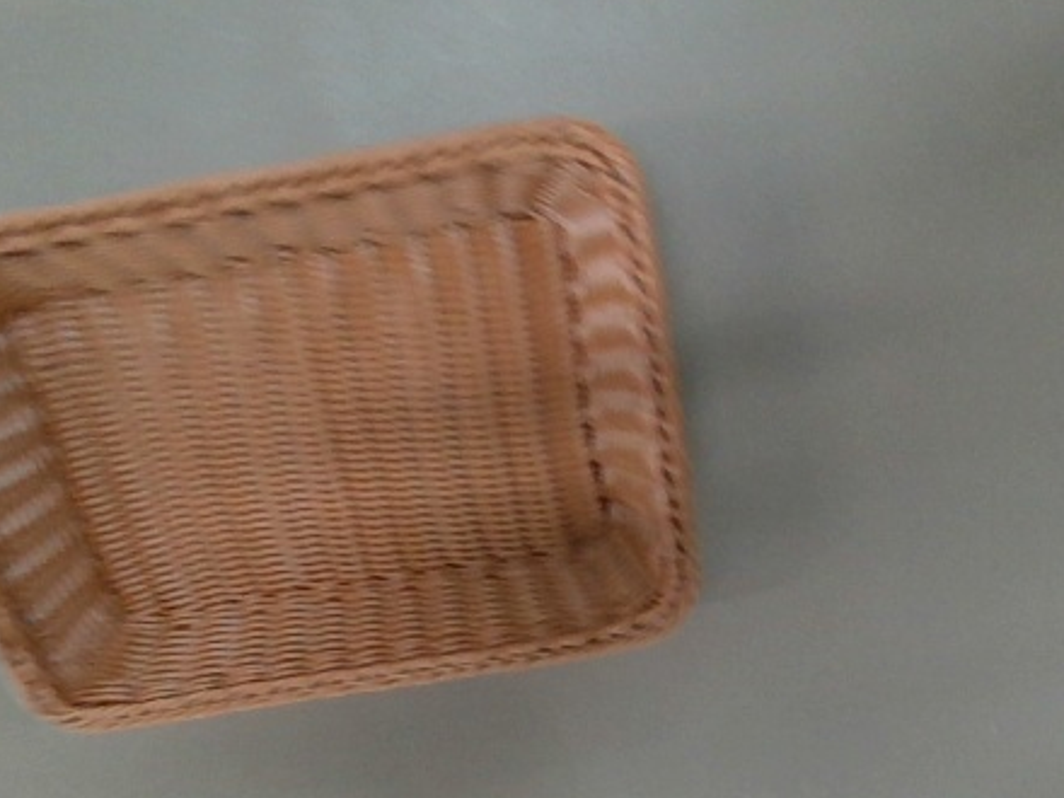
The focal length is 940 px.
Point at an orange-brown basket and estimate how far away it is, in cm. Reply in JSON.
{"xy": [317, 429], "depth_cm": 47.5}
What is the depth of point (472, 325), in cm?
45.9
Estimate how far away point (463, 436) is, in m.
0.478
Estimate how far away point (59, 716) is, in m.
0.463
